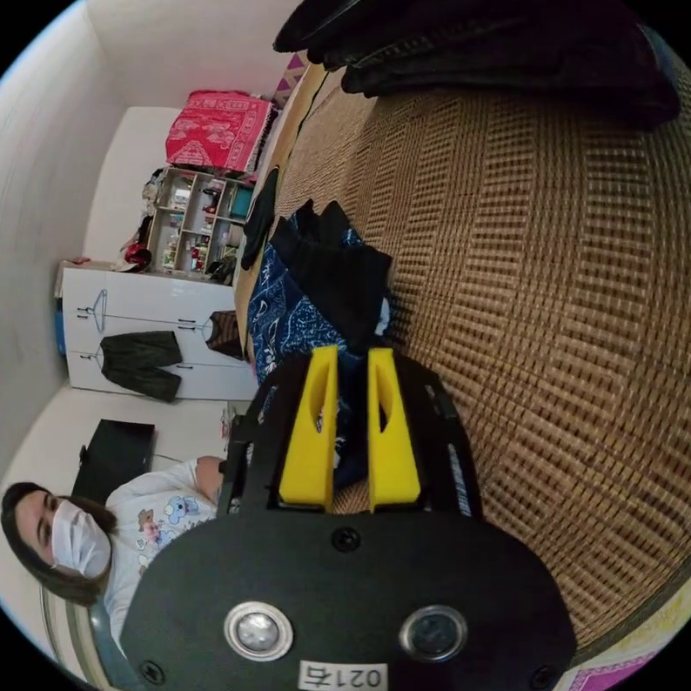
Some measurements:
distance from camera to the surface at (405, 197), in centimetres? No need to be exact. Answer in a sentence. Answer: The surface at (405, 197) sits 20cm from the camera.
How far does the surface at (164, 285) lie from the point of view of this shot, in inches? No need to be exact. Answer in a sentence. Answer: Seen from the camera, the surface at (164, 285) lies at a depth of 84in.
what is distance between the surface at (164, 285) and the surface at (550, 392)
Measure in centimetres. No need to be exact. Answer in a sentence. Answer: Going straight from the surface at (164, 285) to the surface at (550, 392) covers 291cm.
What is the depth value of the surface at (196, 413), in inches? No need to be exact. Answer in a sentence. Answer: The range from the camera to the surface at (196, 413) is 97in.
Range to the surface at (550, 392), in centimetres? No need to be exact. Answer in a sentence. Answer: The surface at (550, 392) appears at a camera distance of 10cm.
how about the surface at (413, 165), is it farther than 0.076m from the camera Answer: yes
